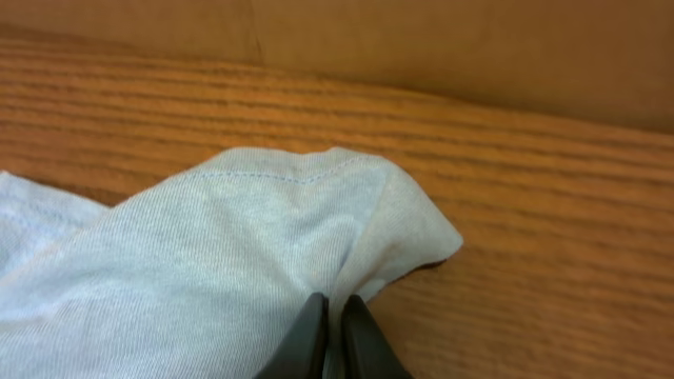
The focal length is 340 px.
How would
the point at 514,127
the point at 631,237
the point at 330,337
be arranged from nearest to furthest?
1. the point at 330,337
2. the point at 631,237
3. the point at 514,127

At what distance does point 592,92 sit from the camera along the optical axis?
0.445 feet

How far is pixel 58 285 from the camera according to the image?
101 millimetres

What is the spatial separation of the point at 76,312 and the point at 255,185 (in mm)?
63

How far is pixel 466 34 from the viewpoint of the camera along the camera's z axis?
0.409ft

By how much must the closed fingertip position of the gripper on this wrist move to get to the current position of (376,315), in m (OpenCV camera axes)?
(0.013, 0.003, 0.006)

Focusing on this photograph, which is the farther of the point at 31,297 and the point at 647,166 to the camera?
the point at 647,166

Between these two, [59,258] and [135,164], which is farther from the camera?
[135,164]

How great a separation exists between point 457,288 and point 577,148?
0.08 metres

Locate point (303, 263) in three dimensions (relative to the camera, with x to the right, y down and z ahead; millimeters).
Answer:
(-9, 23, 106)

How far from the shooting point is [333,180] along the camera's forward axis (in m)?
0.12

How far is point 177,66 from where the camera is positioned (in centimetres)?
15.5

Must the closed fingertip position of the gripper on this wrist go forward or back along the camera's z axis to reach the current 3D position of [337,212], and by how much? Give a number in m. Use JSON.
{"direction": "forward", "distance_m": 0.018}

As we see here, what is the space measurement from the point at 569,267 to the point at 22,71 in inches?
9.16

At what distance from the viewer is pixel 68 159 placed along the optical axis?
12.7 cm

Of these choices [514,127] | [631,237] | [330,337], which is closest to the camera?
[330,337]

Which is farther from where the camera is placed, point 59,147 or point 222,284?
point 59,147

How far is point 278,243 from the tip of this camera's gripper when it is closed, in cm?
2.9

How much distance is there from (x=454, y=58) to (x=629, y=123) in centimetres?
8.0

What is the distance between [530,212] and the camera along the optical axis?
11.9 centimetres

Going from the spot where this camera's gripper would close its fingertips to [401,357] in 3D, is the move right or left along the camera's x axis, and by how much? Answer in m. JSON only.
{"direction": "right", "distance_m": 0.019}

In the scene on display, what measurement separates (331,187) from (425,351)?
0.06 metres

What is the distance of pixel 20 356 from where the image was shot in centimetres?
9.3

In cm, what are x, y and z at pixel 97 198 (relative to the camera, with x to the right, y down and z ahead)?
(-8.3, 0.4, 11.9)

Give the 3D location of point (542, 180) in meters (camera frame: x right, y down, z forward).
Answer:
(0.077, -0.003, 0.125)

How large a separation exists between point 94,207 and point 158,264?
0.04m

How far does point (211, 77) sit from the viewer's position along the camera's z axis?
0.498 ft
